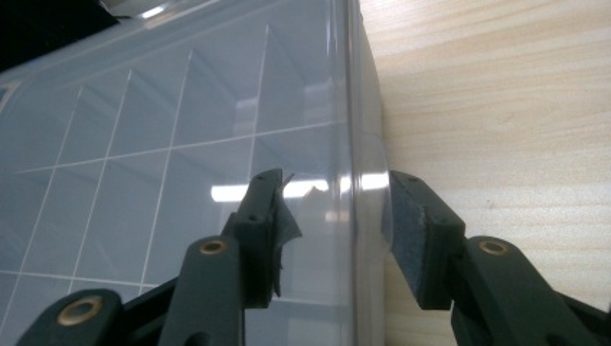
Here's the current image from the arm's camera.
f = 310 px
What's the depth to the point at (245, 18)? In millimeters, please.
190 mm

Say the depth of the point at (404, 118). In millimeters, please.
198 mm

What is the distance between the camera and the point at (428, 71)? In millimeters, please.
200 mm

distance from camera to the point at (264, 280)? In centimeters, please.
7.4 cm

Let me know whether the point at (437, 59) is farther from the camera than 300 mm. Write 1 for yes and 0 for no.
0

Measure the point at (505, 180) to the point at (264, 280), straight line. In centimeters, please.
15.0 cm

